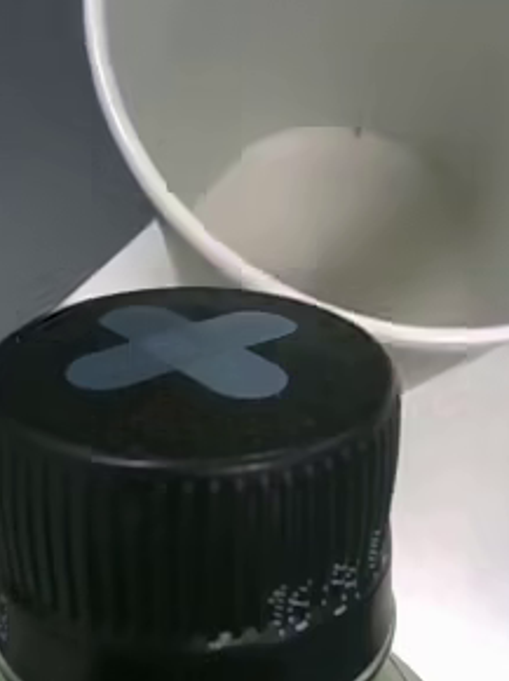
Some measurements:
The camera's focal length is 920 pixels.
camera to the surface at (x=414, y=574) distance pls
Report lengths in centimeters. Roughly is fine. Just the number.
47
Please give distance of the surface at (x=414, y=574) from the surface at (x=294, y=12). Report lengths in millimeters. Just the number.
273
